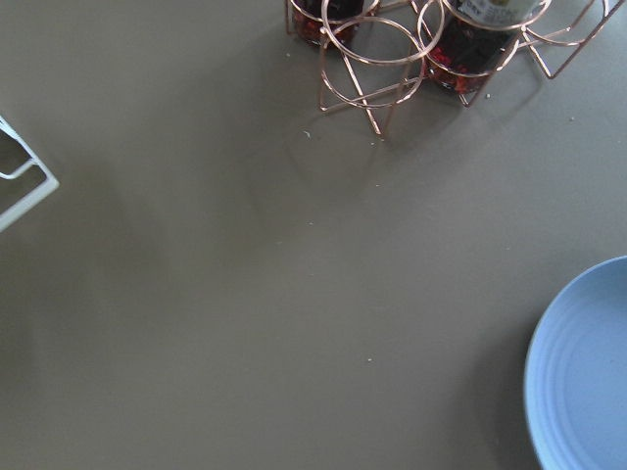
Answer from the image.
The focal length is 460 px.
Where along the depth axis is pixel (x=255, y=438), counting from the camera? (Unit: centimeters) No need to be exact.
About 36 cm

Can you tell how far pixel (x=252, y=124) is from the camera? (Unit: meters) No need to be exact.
About 0.43 m

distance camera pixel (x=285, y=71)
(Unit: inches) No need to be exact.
About 17 in

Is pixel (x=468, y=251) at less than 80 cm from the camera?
Yes

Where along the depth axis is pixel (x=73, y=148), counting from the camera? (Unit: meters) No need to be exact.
About 0.42 m

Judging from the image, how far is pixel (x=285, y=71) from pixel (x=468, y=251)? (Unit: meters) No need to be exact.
About 0.24 m

